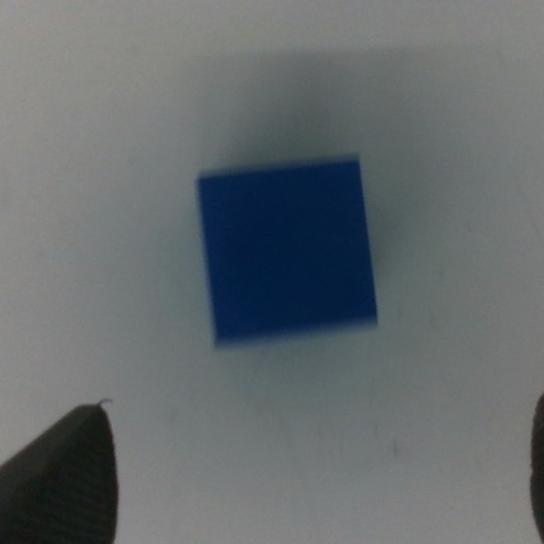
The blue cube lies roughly 9.1 cm from the fingertips.
